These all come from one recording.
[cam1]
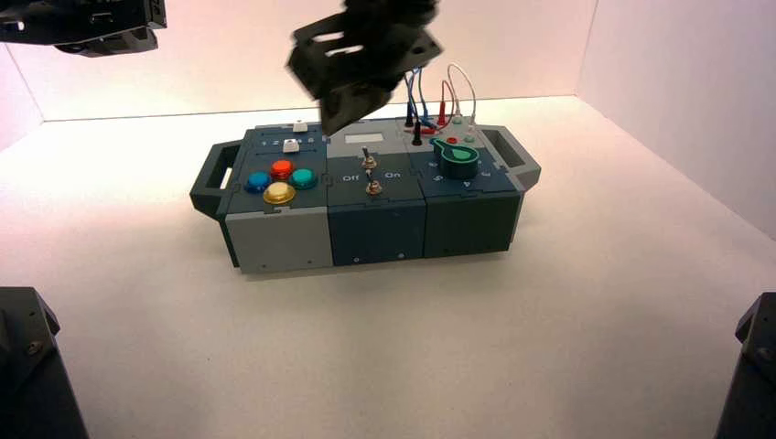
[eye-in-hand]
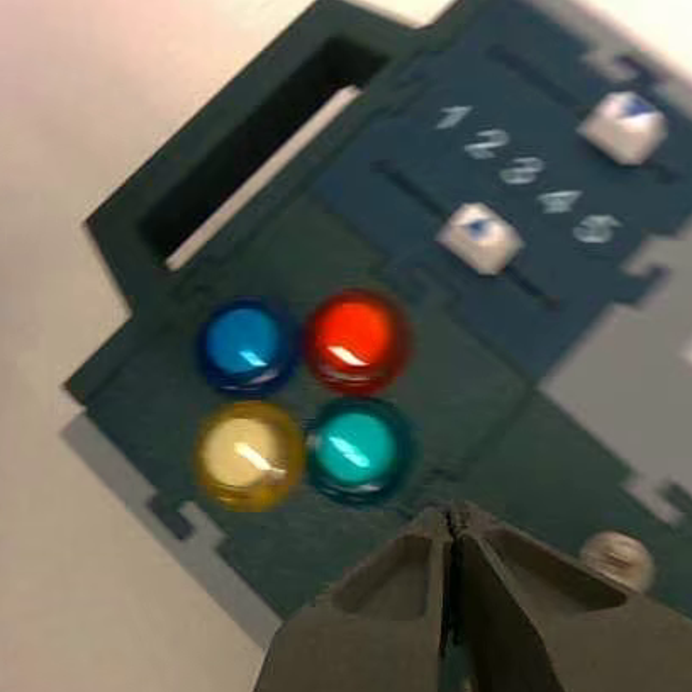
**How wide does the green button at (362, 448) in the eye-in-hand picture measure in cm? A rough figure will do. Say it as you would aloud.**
Three centimetres

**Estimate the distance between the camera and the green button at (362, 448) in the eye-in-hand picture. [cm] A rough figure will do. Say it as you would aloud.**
Twenty-one centimetres

